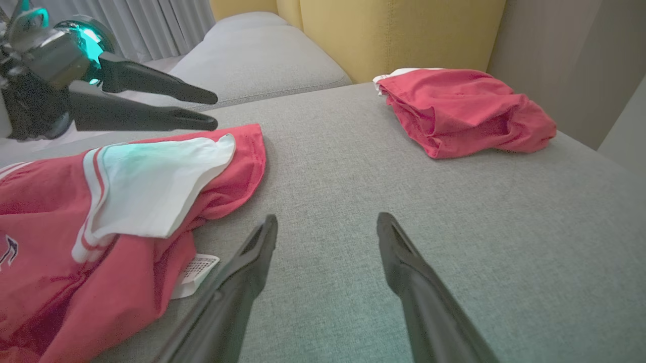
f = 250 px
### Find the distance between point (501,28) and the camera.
Roughly 563 mm.

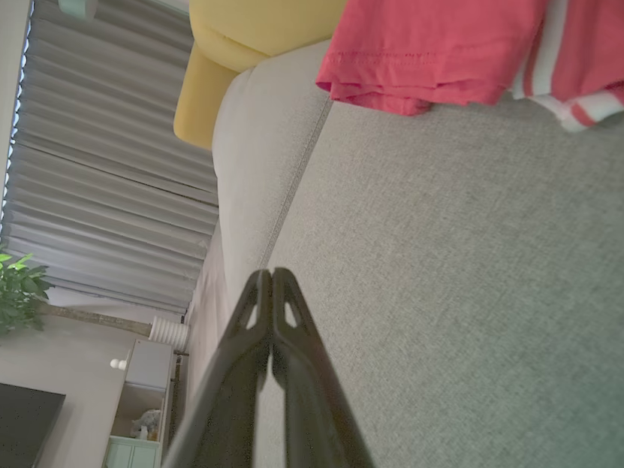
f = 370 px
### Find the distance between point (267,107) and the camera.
Roughly 845 mm.

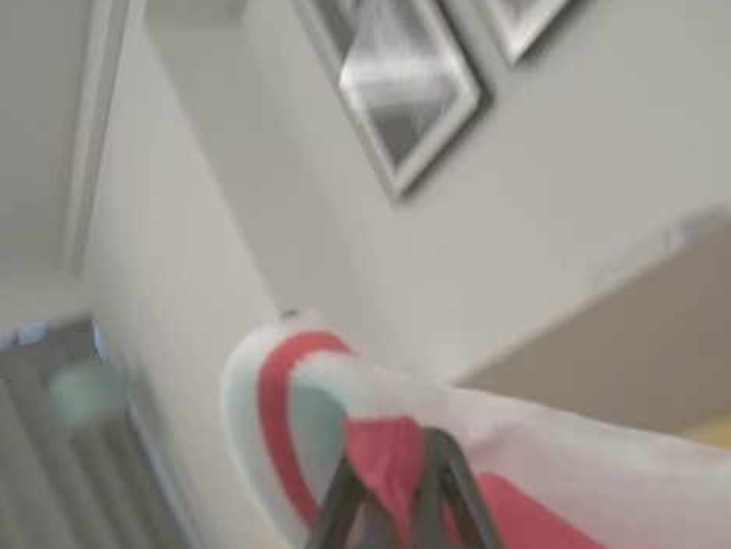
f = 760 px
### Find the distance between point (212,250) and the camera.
Roughly 2237 mm.

